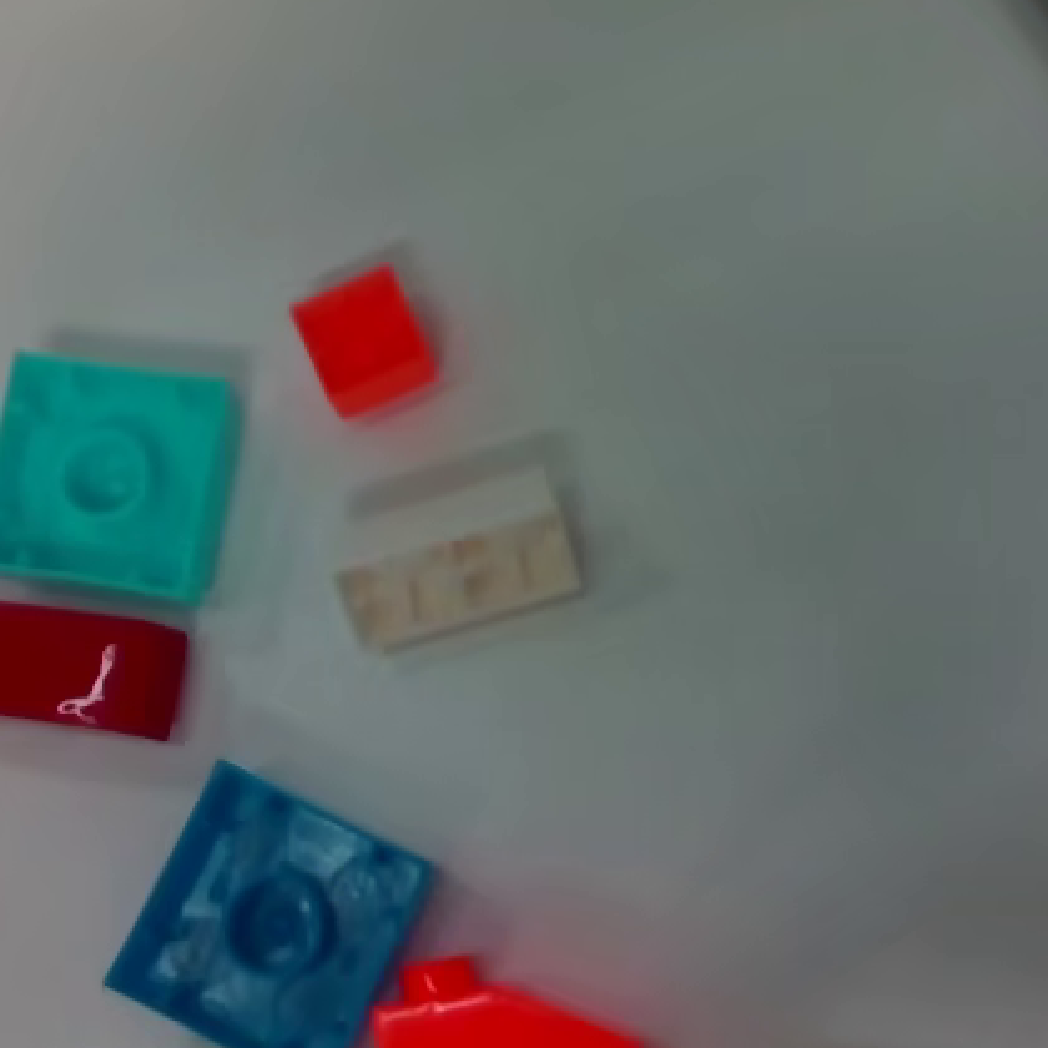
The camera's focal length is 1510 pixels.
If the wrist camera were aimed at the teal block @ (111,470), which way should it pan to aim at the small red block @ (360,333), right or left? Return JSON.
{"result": "right"}
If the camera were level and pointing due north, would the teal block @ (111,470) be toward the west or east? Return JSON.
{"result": "west"}
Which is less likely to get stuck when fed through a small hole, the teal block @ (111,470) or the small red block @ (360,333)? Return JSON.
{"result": "the small red block"}
